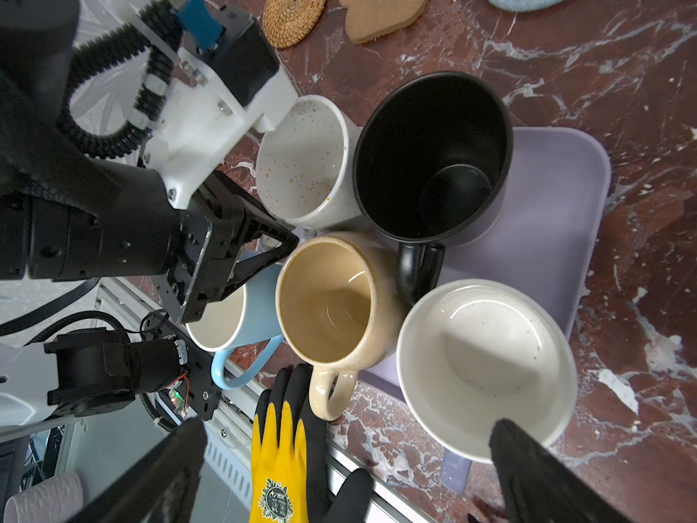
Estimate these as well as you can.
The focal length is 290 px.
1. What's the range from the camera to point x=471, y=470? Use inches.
Roughly 9.1 inches.
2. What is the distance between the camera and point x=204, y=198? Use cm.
That's 15.7 centimeters.
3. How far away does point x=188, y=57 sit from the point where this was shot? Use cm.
Roughly 12.4 centimeters.
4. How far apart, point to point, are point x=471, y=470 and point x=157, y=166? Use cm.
roughly 29.2 centimeters
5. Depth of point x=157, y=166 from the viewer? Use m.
Close to 0.154 meters.
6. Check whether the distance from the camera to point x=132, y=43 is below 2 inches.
nope
